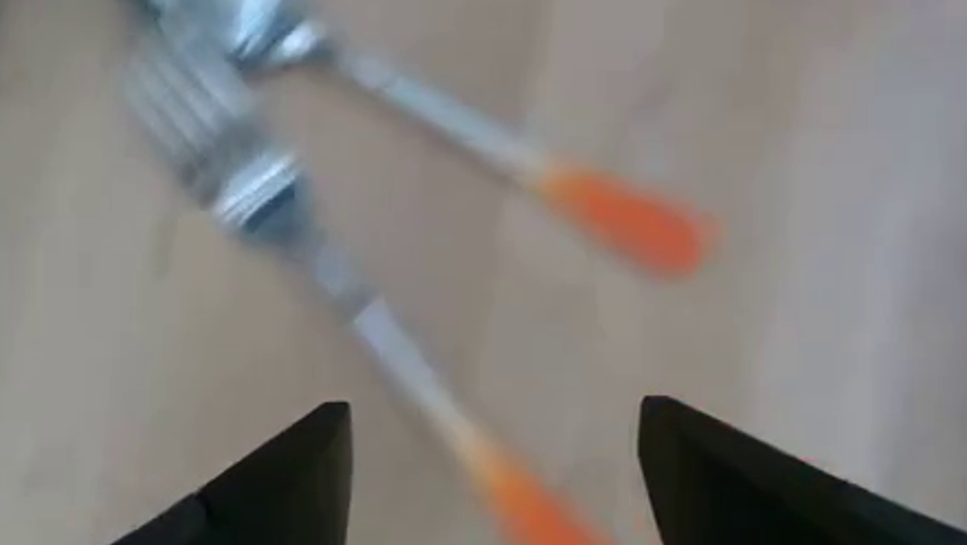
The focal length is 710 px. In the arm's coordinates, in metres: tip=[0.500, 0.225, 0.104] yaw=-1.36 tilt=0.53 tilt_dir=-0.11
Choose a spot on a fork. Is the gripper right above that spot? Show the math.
Fork: pixel (190, 93)
Where the gripper would land: (401, 414)
Error right in the picture ≈ -0.061 m
Error up in the picture ≈ 0.090 m
Picture right, in the arm's axes = (cos(yaw), sin(yaw)) = (cos(-1.36), sin(-1.36)) = (0.209, -0.978)
Picture up, in the arm's axes = (-sin(yaw), cos(yaw)) = (0.978, 0.209)
Move = error right * picture right + error up * picture up = -0.061 * (0.209, -0.978) + 0.090 * (0.978, 0.209) = (0.075, 0.078) m
Goal = tip + move = (0.500, 0.225) + (0.075, 0.078) = (0.575, 0.303) m
Length of the move = sqrt(0.075^2 + 0.078^2) = 0.108 m
Lined up (within 0.02 m)? 0.108 >= 0.02, so no
